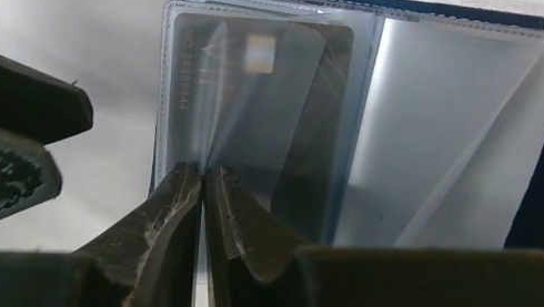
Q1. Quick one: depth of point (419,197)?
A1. I'd say 0.15 metres.

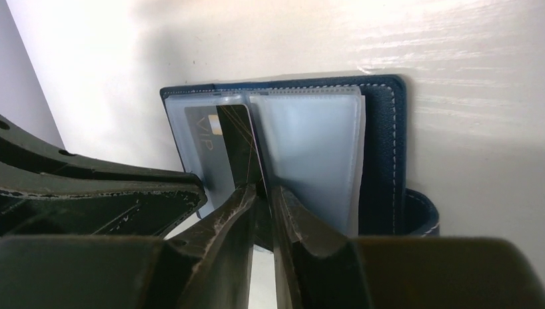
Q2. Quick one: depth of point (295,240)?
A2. I'd say 0.08 metres.

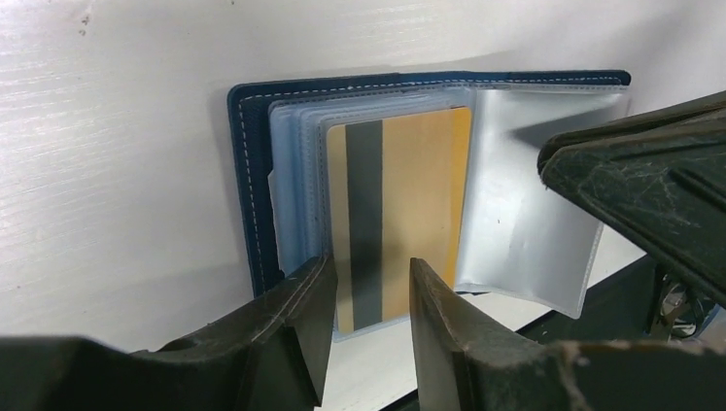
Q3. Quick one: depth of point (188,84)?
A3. I'd say 0.12 metres.

